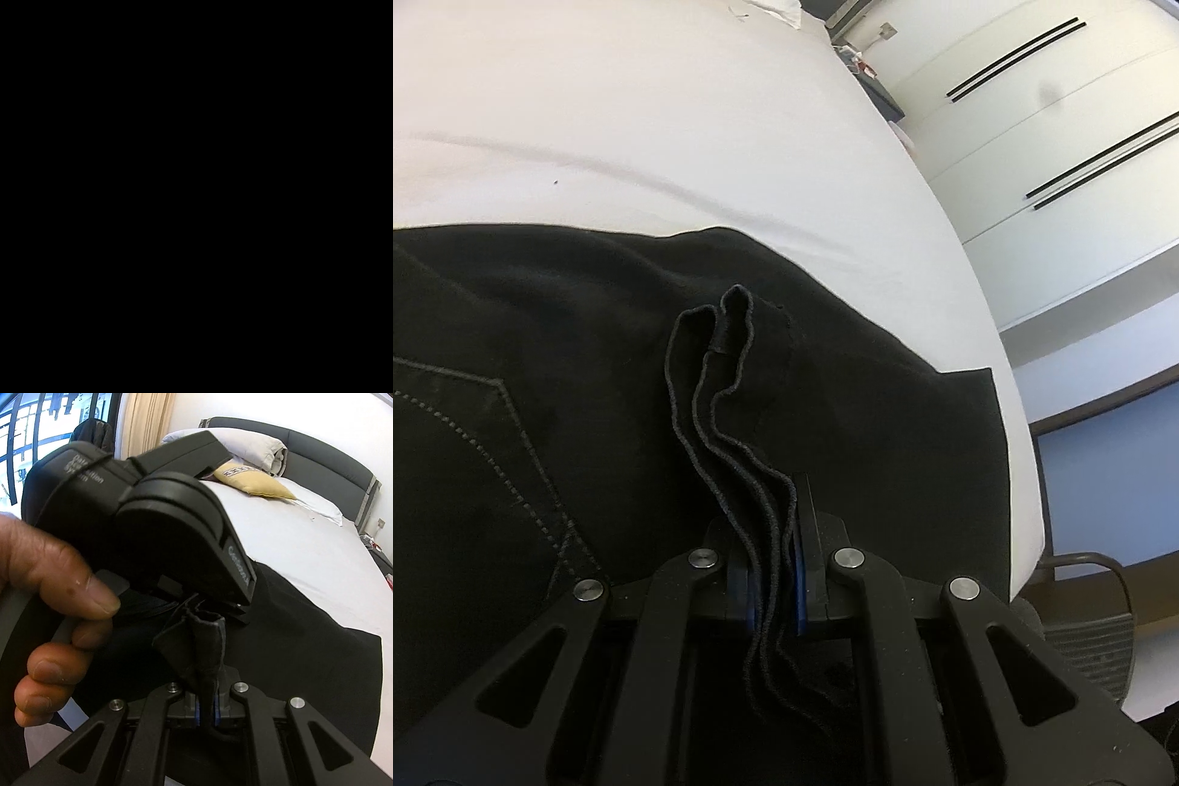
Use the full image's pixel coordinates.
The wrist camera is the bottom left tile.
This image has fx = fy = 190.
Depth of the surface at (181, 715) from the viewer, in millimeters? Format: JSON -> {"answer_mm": 63}
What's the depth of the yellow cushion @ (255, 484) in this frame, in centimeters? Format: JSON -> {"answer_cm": 79.6}
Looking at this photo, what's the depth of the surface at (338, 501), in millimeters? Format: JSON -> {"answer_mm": 1286}
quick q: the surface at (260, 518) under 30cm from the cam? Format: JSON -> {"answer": false}
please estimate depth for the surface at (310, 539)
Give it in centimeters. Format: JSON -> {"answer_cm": 53.4}
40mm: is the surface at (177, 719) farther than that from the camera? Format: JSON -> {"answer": true}
